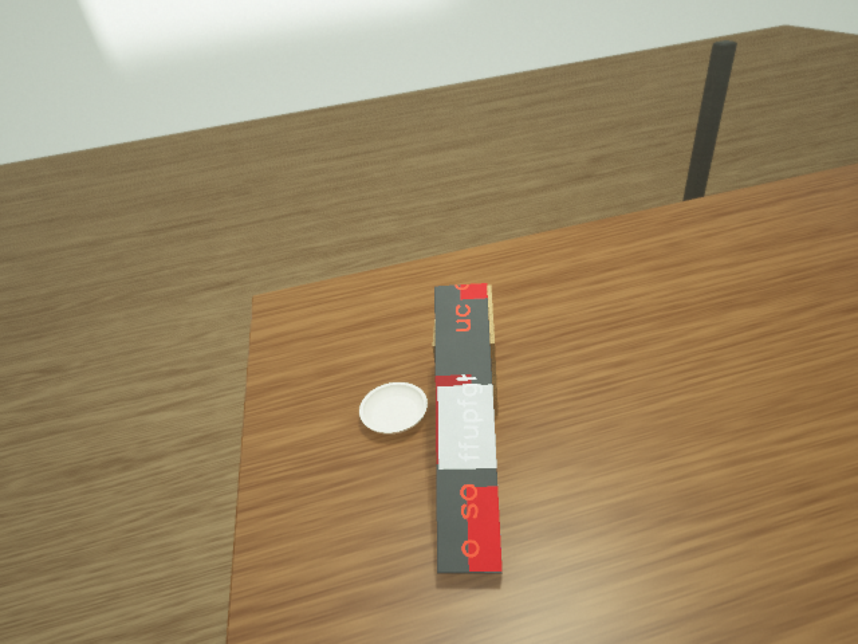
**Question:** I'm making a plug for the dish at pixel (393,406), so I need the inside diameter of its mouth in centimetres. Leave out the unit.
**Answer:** 5

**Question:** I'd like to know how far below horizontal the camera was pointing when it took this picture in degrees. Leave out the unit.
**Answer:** 36

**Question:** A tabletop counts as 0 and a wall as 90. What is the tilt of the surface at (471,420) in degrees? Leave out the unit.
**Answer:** 31

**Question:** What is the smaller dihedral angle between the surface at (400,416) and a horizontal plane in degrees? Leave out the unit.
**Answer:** 0

